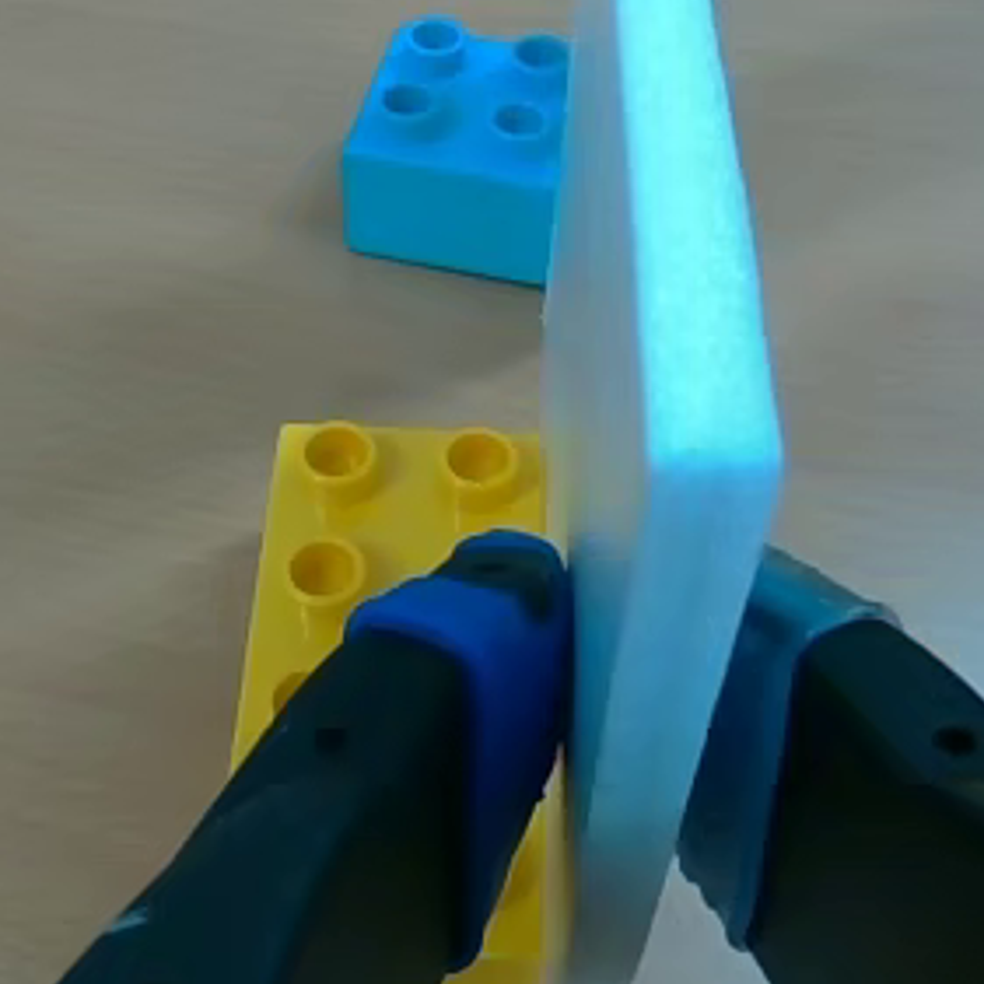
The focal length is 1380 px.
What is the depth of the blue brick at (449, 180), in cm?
20.3
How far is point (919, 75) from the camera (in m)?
0.234
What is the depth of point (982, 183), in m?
0.219
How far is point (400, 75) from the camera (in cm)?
19.4
